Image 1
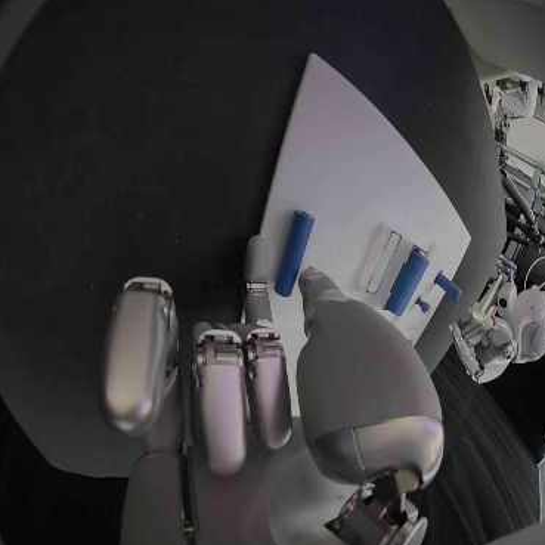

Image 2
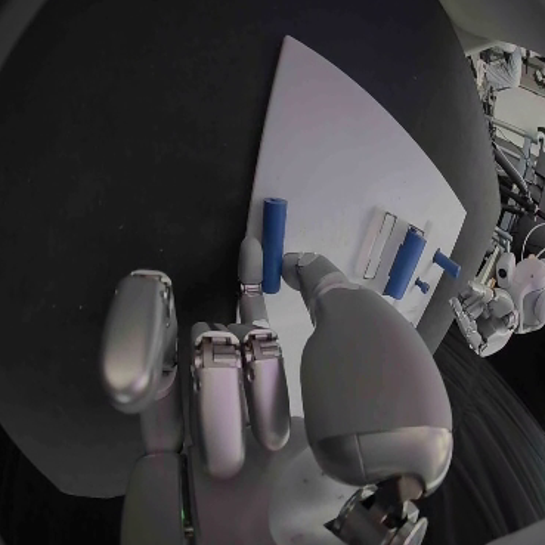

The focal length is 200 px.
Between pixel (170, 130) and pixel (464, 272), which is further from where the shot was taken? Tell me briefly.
Pixel (464, 272), it's more distant.
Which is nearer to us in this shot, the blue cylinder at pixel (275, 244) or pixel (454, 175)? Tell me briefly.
The blue cylinder at pixel (275, 244), it seems.
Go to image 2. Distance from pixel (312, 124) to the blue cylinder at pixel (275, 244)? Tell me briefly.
Estimated: 6.7 centimetres.
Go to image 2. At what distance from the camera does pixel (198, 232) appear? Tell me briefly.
I'd estimate 11.9 centimetres.
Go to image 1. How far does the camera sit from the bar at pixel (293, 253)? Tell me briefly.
That's 13.1 centimetres.
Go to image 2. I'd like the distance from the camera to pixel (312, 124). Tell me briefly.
I'd say 11.4 centimetres.
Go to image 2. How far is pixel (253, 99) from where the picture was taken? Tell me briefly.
10.0 centimetres.
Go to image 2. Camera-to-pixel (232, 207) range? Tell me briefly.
Pixel (232, 207) sits about 12.2 centimetres away.
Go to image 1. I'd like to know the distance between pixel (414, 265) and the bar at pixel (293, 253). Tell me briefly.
About 13.2 centimetres, straight-line.
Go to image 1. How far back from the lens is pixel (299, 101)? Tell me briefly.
About 10.5 centimetres.
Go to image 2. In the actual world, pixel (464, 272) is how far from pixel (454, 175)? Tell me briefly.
Close to 35.2 centimetres.
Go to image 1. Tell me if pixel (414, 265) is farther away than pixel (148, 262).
yep
